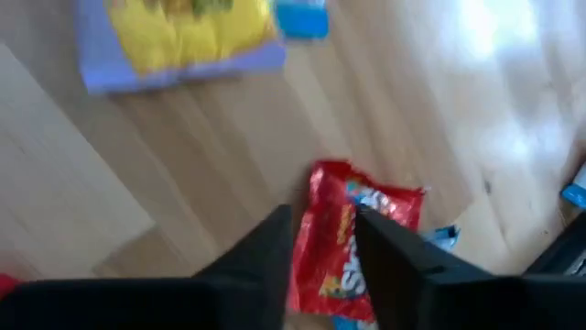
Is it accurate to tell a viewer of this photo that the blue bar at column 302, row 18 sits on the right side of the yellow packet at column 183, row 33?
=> yes
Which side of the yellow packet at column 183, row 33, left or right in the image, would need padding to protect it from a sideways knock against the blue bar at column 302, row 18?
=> right
